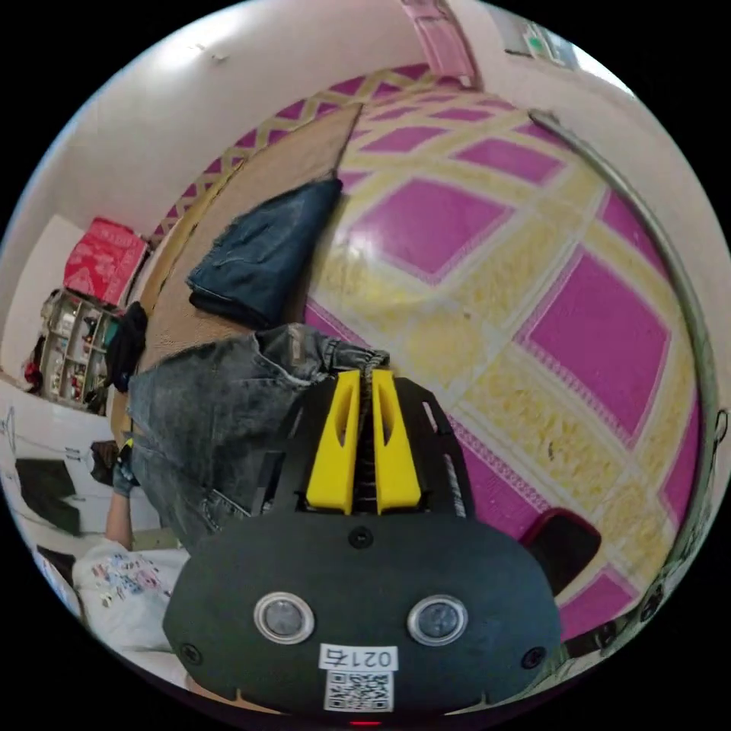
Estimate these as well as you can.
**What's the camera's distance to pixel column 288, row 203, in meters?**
0.276 m

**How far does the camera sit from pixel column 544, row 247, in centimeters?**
15.4 cm

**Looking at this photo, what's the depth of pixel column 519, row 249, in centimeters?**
16.4 cm

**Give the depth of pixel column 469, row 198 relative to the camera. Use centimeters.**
19.9 cm

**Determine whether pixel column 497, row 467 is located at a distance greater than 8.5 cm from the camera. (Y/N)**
Y

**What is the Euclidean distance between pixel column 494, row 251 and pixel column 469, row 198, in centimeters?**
9.8 cm

